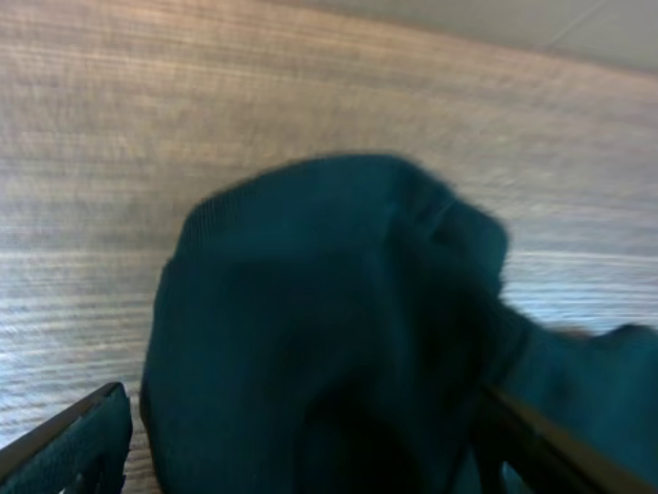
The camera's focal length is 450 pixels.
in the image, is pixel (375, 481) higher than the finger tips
no
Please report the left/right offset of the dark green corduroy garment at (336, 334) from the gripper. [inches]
0.4 inches to the right
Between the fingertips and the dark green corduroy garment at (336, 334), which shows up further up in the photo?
the dark green corduroy garment at (336, 334)
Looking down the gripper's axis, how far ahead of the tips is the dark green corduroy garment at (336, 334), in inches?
1.6 inches
